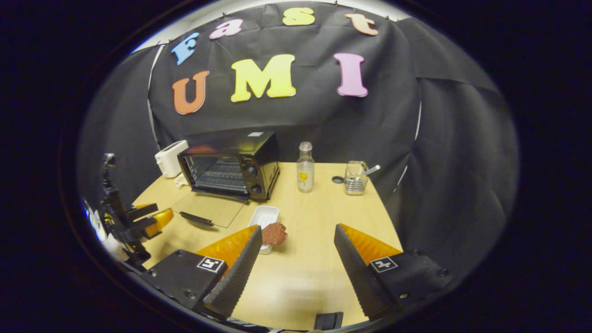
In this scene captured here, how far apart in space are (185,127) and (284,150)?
0.729 metres

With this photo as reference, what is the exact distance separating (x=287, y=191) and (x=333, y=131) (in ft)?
1.410

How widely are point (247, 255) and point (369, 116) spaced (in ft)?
2.639

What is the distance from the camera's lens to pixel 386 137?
0.691 m

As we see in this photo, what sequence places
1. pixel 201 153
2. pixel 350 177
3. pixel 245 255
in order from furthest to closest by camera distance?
1. pixel 350 177
2. pixel 201 153
3. pixel 245 255

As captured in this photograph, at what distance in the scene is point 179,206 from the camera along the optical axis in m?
0.429

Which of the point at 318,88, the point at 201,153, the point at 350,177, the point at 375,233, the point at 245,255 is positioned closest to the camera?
the point at 245,255

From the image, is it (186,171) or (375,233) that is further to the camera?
(186,171)

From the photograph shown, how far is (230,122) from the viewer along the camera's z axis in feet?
2.441

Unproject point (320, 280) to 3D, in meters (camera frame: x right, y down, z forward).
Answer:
(0.051, 0.264, 0.225)

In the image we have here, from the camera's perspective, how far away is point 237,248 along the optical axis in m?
0.094

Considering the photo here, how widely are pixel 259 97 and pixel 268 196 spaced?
0.571m

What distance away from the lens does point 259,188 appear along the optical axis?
1.471ft

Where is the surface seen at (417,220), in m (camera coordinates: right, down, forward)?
(0.686, 0.324, 0.581)

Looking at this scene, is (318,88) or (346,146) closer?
(318,88)

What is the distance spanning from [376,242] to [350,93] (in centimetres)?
74.5

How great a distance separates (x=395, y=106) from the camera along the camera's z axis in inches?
23.44

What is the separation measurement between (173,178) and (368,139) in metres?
1.117

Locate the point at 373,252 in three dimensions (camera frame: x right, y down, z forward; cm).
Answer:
(5.7, 6.9, 8.4)

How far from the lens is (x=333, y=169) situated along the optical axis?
685 millimetres

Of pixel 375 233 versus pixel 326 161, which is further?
pixel 326 161

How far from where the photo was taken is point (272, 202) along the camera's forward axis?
0.478 metres

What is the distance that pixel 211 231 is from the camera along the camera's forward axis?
34.9cm
